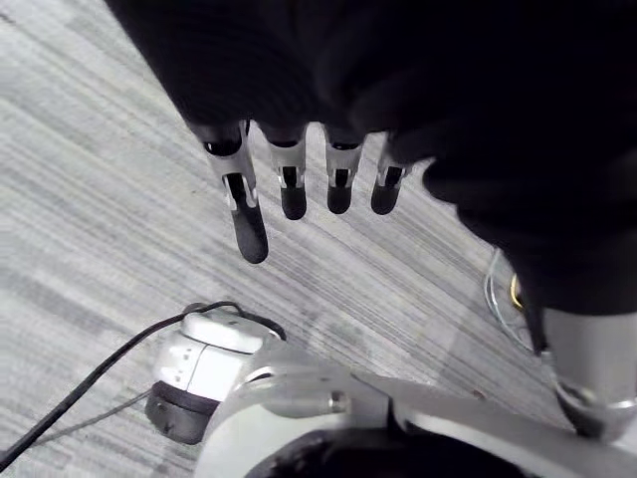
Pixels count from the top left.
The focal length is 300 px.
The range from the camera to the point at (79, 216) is 52 cm.
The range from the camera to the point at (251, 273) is 59 cm.
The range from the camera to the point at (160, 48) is 7 cm.
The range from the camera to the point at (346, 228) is 66 cm.
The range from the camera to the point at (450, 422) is 11 cm.
